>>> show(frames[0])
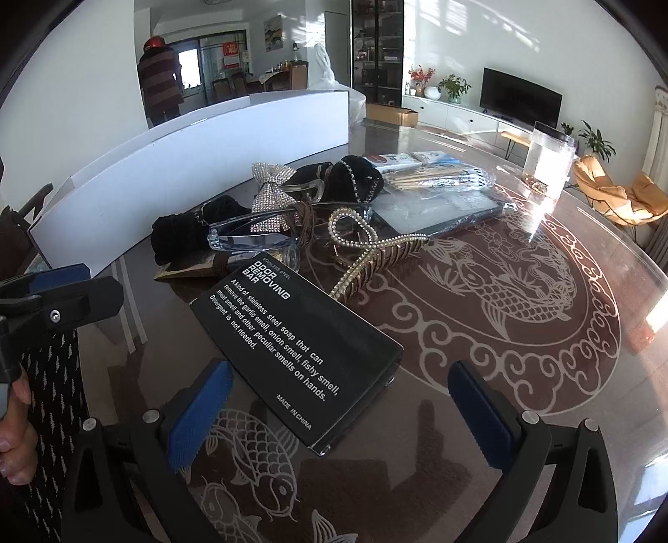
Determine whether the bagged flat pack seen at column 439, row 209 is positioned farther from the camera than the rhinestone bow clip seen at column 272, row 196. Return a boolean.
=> True
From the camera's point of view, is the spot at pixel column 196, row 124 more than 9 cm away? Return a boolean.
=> True
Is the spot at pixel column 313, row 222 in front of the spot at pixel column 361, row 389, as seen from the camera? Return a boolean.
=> False
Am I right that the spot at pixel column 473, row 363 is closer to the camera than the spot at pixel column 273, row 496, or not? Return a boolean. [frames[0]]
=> False
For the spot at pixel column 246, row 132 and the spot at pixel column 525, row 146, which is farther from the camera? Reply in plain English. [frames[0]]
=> Depth comparison of the spot at pixel column 246, row 132 and the spot at pixel column 525, row 146: the farther is the spot at pixel column 525, row 146.
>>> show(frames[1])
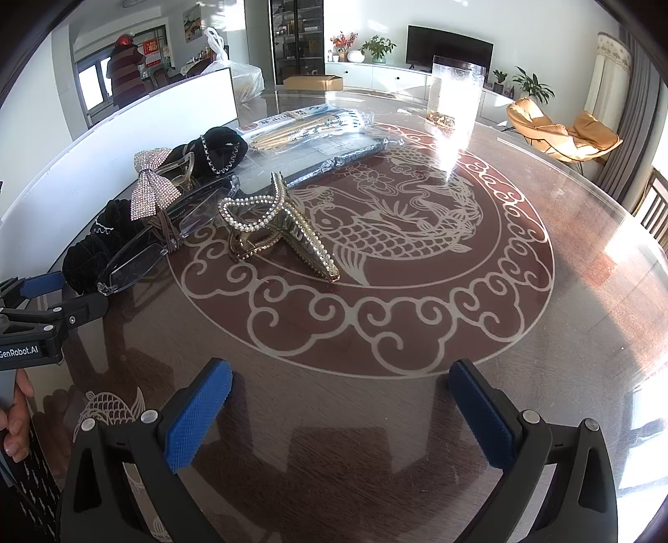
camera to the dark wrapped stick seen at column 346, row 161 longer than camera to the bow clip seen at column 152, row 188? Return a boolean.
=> True
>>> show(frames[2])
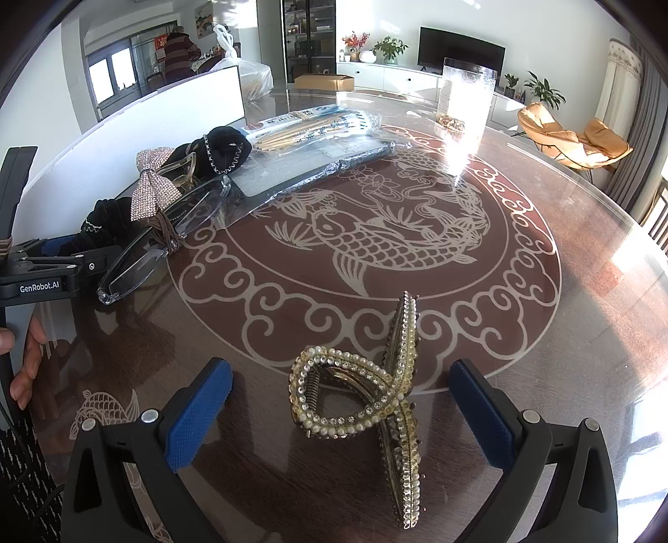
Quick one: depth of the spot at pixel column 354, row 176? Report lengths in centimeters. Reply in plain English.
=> As far as I can tell, the spot at pixel column 354, row 176 is 21.2 cm from the camera.
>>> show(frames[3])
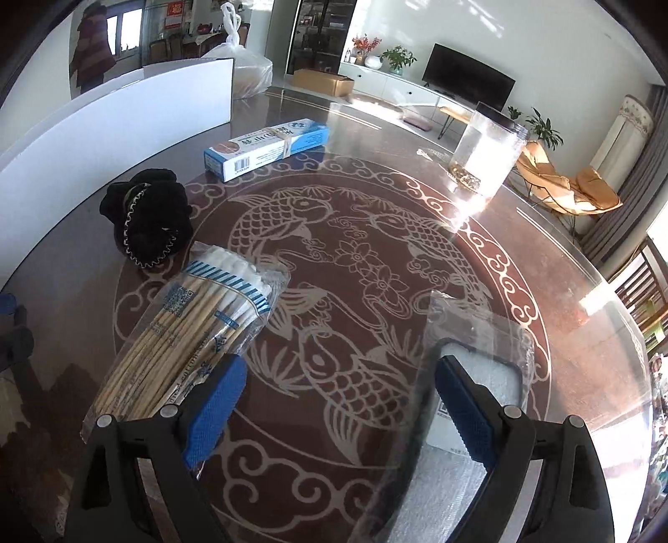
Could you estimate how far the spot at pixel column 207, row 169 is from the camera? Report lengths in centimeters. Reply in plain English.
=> Measured from the camera, the spot at pixel column 207, row 169 is 21.0 cm away.
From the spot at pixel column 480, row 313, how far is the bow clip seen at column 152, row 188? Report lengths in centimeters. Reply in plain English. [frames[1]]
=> The distance separating the spot at pixel column 480, row 313 and the bow clip seen at column 152, row 188 is roughly 24.0 cm.
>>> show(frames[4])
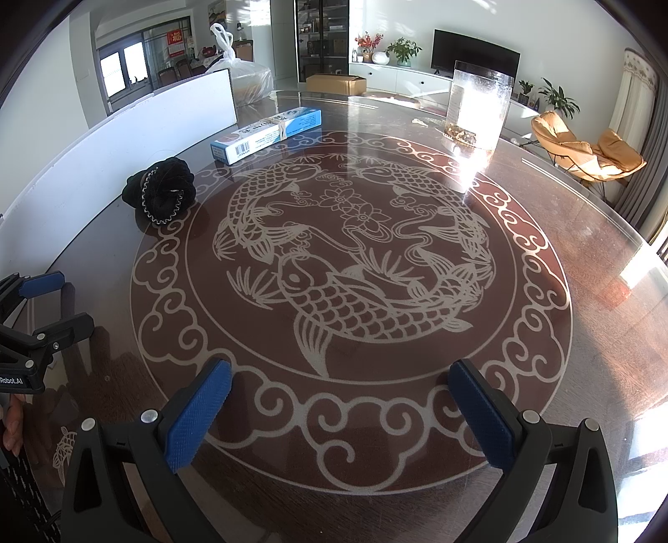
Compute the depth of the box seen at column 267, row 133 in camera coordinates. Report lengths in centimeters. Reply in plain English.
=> As far as I can tell, the box seen at column 267, row 133 is 24.4 cm from the camera.
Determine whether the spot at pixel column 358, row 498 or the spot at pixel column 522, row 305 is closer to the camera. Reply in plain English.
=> From the camera's viewpoint, the closer of the spot at pixel column 358, row 498 and the spot at pixel column 522, row 305 is the spot at pixel column 358, row 498.
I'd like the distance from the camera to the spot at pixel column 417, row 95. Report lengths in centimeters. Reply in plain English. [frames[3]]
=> The image puts the spot at pixel column 417, row 95 at a depth of 205.1 cm.
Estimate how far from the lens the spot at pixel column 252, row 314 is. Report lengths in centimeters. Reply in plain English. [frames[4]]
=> The estimated depth of the spot at pixel column 252, row 314 from the camera is 13.2 cm.
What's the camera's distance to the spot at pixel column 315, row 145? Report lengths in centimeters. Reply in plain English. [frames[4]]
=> The image puts the spot at pixel column 315, row 145 at a depth of 25.5 cm.
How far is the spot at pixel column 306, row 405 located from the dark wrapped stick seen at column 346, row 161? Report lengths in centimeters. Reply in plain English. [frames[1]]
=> In the real scene, the spot at pixel column 306, row 405 and the dark wrapped stick seen at column 346, row 161 are separated by 20.4 cm, point to point.
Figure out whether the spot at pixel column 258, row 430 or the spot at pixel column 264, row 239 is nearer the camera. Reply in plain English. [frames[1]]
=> Out of the spot at pixel column 264, row 239 and the spot at pixel column 258, row 430, closest to the camera is the spot at pixel column 258, row 430.
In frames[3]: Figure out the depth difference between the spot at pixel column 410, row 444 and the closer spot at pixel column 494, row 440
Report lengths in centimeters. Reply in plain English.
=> The spot at pixel column 410, row 444 is more remote from the camera than the spot at pixel column 494, row 440 by 5.5 cm.
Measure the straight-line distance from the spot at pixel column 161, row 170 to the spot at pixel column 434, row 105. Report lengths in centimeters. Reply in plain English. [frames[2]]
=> The distance of the spot at pixel column 161, row 170 from the spot at pixel column 434, row 105 is about 287.3 cm.
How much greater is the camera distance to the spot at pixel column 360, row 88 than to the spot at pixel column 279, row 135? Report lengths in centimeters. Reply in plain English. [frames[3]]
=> The difference in camera distance, the spot at pixel column 360, row 88 minus the spot at pixel column 279, row 135, is 206.7 cm.
